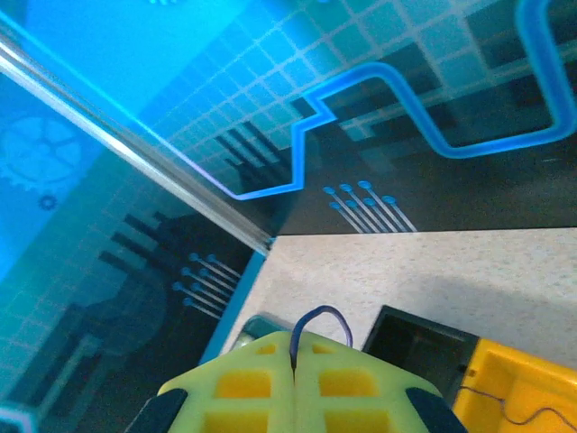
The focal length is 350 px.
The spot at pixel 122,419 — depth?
0.682m
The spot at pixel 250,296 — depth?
0.785m
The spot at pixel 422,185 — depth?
0.462m
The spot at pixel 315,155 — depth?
0.510m
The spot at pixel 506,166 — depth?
0.377m
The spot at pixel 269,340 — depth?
0.084m
